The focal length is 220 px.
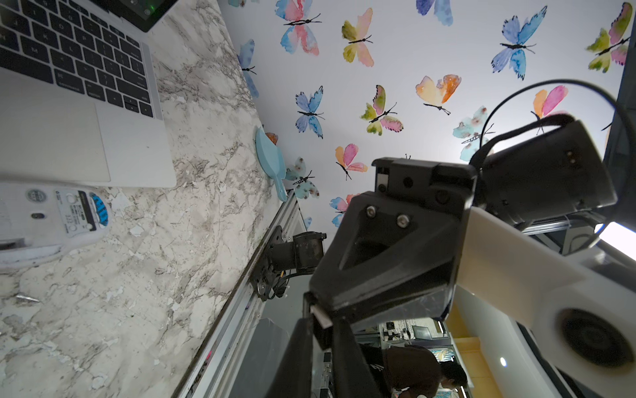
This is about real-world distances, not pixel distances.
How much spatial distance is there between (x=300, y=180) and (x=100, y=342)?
0.639m

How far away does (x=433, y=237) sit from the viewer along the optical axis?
0.349 feet

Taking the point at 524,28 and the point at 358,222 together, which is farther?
the point at 524,28

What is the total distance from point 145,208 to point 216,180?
0.155 m

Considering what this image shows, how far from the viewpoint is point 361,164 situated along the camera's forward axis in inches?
29.37

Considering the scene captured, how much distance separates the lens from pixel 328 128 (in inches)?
28.16

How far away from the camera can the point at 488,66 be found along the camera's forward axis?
22.88 inches

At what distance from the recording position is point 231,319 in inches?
15.64

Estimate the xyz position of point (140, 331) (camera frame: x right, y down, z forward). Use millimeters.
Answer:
(-210, 139, 257)

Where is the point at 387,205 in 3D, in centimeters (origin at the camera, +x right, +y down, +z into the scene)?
(4.0, 0.2, 13.3)

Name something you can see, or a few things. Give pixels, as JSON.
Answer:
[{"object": "upturned white computer mouse", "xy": [51, 221]}]

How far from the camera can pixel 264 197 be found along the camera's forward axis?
24.19 inches

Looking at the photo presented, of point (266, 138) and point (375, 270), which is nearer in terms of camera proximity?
point (375, 270)

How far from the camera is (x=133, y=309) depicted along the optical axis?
0.255 meters

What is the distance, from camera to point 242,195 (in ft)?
1.684

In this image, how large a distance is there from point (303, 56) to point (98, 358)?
0.699 m

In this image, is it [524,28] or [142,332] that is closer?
[142,332]

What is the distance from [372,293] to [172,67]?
47.2cm
